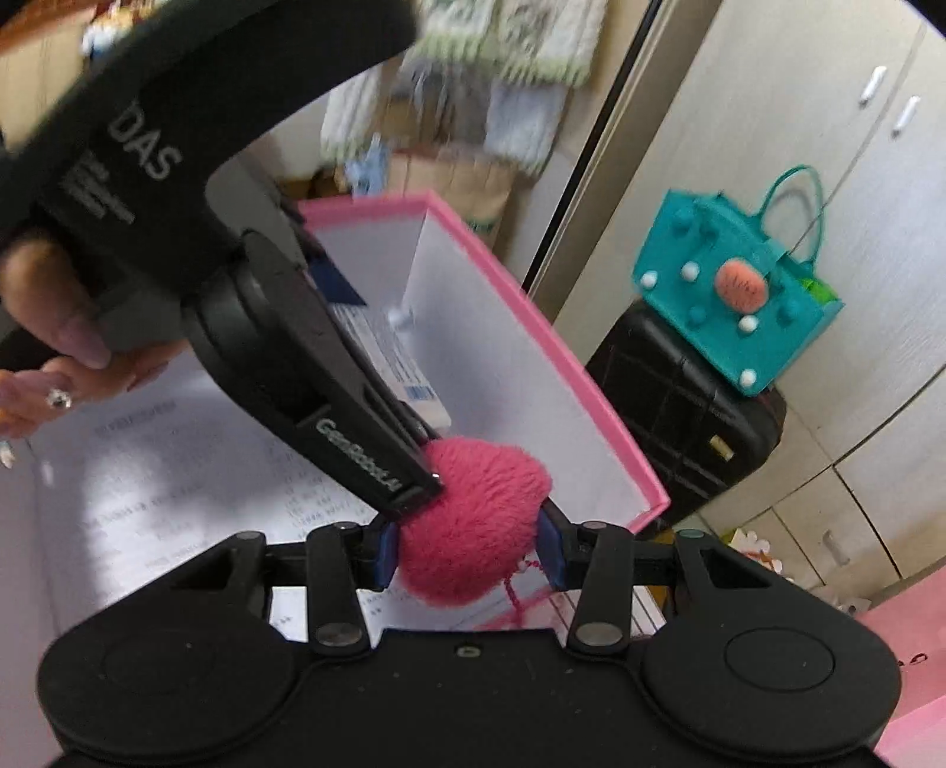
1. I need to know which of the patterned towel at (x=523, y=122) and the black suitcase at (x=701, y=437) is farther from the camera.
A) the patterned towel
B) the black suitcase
A)
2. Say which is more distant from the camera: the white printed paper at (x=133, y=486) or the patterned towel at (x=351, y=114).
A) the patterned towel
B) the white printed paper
A)
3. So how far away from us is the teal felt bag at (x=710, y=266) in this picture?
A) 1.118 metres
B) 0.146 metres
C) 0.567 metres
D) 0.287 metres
C)
